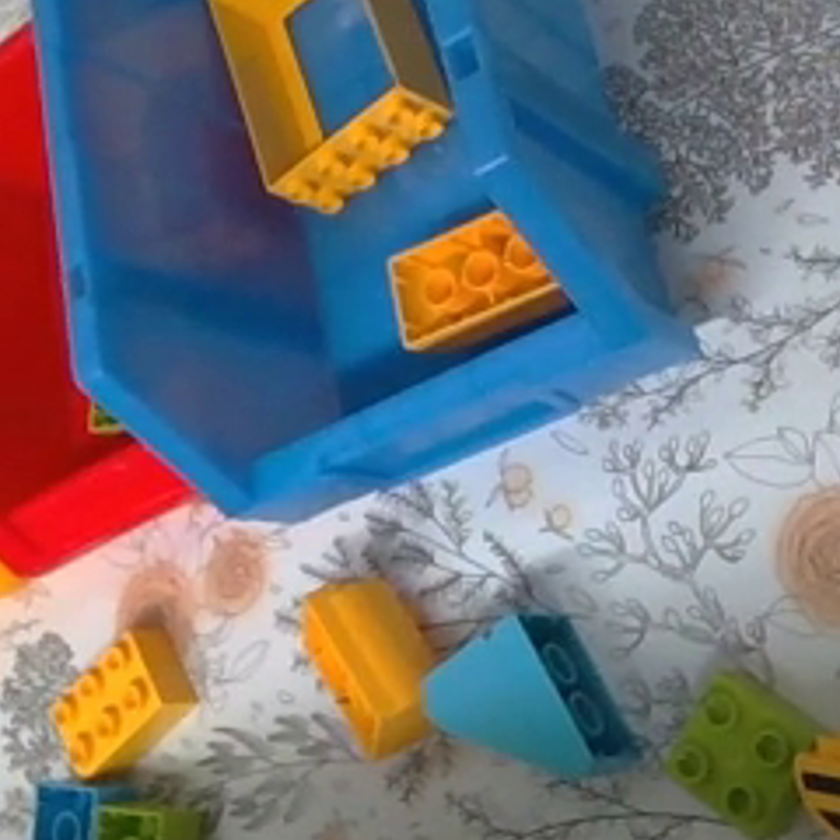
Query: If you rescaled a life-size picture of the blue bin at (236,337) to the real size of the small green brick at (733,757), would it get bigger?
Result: No.
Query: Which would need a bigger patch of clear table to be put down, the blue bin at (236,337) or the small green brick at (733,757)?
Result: The blue bin.
